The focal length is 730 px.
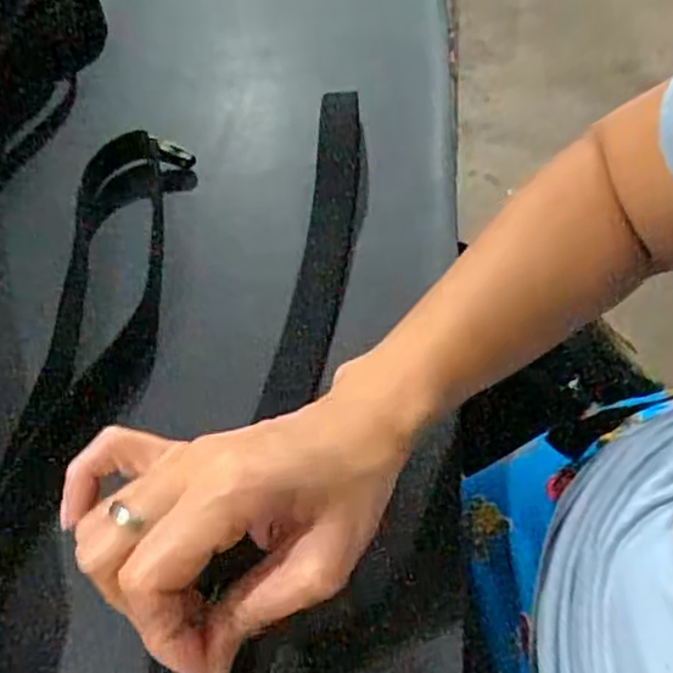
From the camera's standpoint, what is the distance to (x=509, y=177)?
72.37 inches

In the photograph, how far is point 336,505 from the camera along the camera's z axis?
0.257 metres

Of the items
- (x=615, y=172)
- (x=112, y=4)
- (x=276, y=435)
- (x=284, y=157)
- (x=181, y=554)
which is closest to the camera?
(x=181, y=554)

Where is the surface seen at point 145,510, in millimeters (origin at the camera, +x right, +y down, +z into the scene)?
(-64, 58, 245)

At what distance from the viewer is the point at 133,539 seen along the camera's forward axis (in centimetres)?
24.1

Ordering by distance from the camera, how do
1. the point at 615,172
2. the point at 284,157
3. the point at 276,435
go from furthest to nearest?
the point at 284,157, the point at 615,172, the point at 276,435

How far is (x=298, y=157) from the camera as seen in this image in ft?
1.875

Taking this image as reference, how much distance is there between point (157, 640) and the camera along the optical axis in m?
0.237

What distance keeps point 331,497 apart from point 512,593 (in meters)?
0.209

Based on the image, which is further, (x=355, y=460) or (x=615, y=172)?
(x=615, y=172)

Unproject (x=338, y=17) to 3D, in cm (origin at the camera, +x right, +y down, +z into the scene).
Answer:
(0.2, -31.0, 71.9)

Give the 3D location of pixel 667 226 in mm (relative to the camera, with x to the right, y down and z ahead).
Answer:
(164, -54, 364)

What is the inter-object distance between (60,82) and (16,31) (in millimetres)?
50

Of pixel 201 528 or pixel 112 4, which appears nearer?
pixel 201 528

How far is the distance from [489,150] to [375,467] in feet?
5.566

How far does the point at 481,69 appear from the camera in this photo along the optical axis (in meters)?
1.881

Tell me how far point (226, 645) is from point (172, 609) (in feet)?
0.093

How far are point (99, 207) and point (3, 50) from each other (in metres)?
0.187

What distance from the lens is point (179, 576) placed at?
234 millimetres

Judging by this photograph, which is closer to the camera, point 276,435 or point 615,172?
point 276,435

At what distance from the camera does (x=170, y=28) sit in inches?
32.93

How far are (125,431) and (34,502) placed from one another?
0.108 m

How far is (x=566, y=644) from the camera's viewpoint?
0.331 meters
